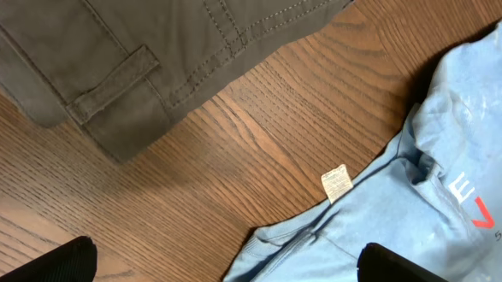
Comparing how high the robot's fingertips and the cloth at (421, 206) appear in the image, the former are lower.
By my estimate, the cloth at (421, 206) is 28.7 centimetres from the camera.
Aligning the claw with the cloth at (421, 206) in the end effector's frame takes 20.0 centimetres to the right and 10.3 centimetres down.
